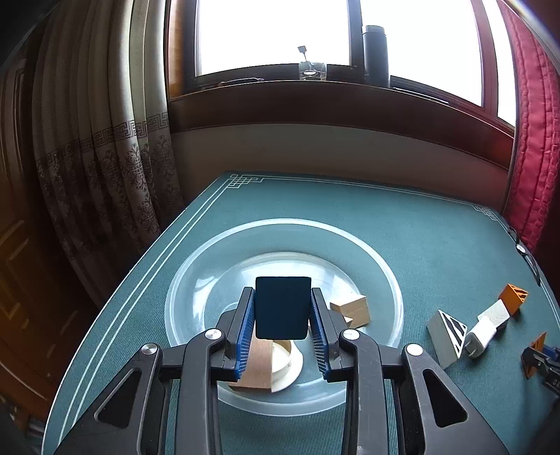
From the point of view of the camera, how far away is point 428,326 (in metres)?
0.17

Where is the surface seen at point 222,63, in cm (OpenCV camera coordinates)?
(-17.9, -53.7, 48.7)

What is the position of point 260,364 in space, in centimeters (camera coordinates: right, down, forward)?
(-1.3, 8.4, 12.3)

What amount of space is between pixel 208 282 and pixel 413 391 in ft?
0.72

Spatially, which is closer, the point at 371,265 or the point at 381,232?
the point at 371,265

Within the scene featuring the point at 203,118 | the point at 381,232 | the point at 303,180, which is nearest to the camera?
the point at 381,232

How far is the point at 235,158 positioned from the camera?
55.2 centimetres

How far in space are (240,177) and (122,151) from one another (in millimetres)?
367

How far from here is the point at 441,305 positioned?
190 millimetres

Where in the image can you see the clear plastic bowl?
(350,238)

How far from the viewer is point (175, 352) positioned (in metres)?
0.07

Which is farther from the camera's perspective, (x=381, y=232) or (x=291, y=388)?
(x=381, y=232)

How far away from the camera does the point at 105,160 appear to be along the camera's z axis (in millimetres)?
455

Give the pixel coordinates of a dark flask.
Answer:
(376, 53)

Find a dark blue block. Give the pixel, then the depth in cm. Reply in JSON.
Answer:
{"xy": [282, 307], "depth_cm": 11.0}

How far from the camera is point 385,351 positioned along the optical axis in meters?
0.07

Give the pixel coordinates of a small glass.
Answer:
(312, 70)

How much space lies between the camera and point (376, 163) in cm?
47.4

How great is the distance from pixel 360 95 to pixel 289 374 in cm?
53.0

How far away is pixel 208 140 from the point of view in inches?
21.11

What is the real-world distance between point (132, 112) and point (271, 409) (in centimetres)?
66.6
